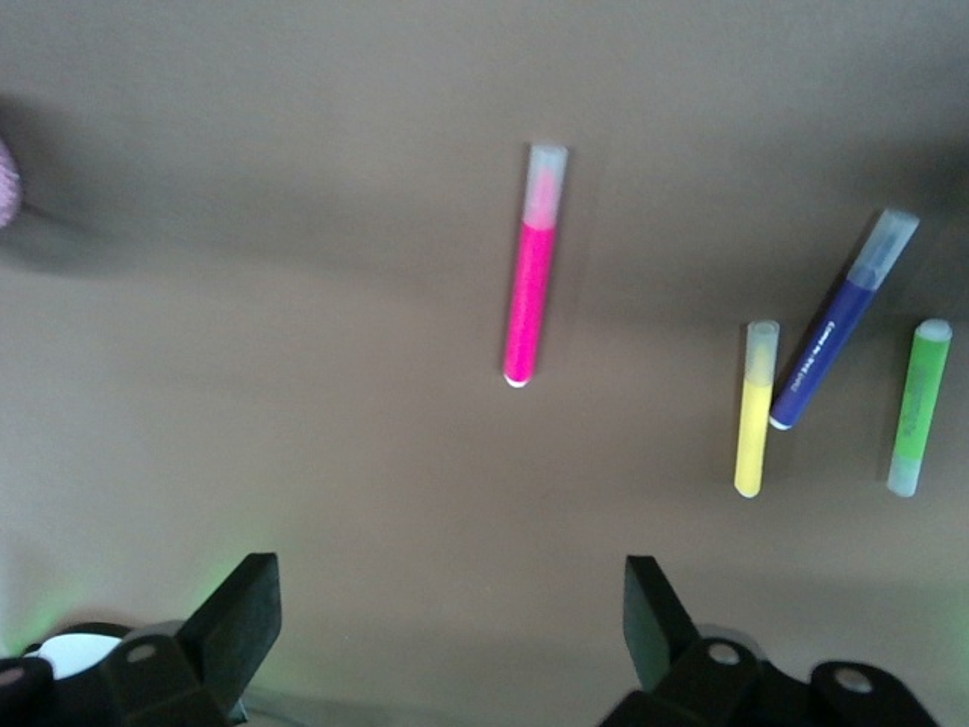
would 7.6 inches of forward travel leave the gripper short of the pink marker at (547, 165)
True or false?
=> False.
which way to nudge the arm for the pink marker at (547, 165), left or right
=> In this image, the pink marker at (547, 165) sits on the gripper's right.
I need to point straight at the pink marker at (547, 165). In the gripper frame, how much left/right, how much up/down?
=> To line the gripper up with the pink marker at (547, 165) in its own frame, it should move 1.4 inches right and 5.7 inches up.
